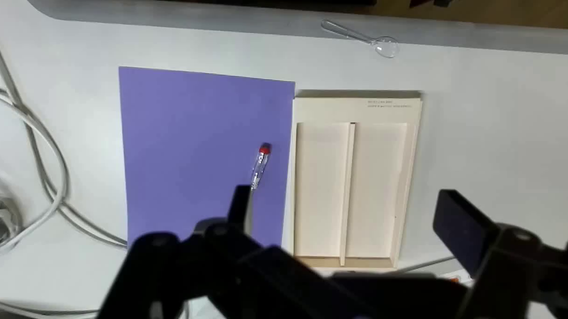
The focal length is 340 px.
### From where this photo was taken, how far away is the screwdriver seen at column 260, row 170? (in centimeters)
Relative to the camera, the screwdriver seen at column 260, row 170 sits at a depth of 54.0 centimeters.

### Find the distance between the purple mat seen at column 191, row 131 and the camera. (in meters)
From the lens, the purple mat seen at column 191, row 131 is about 0.525 meters away.

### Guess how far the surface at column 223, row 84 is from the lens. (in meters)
From the lens, the surface at column 223, row 84 is about 0.506 meters away.

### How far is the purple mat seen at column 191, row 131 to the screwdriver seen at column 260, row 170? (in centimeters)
The purple mat seen at column 191, row 131 and the screwdriver seen at column 260, row 170 sit about 12.2 centimeters from each other.

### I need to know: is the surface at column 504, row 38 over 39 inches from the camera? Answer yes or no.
no

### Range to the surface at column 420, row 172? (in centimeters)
The z-distance from the camera to the surface at column 420, row 172 is 55.2 centimeters.

